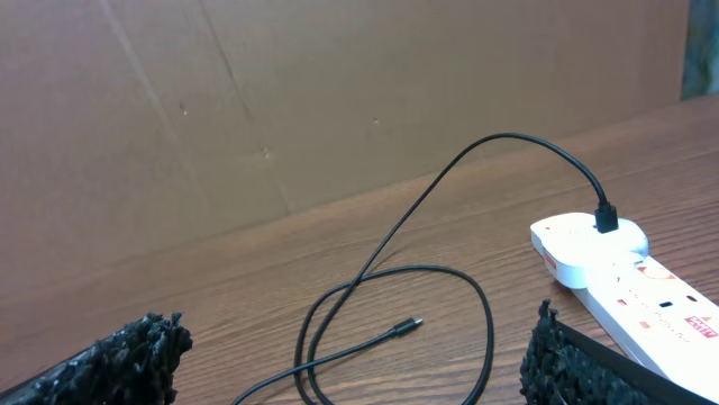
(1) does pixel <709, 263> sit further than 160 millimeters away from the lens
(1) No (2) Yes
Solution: 2
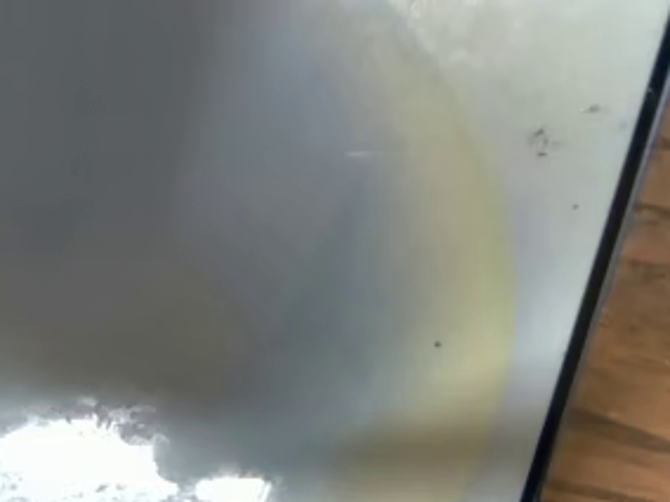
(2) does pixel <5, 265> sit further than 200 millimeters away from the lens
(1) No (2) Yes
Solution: 1
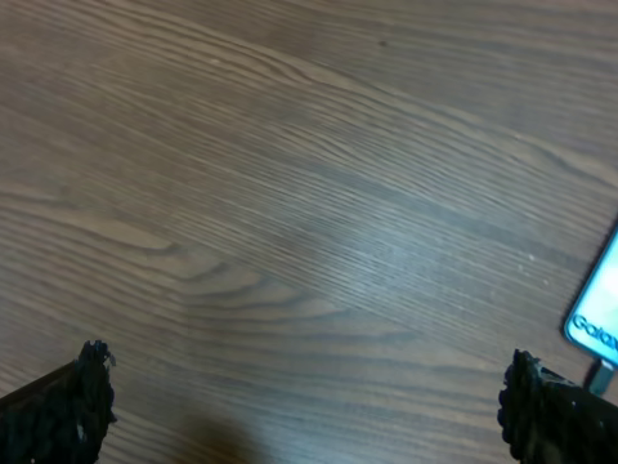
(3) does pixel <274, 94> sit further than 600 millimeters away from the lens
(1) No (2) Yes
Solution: 1
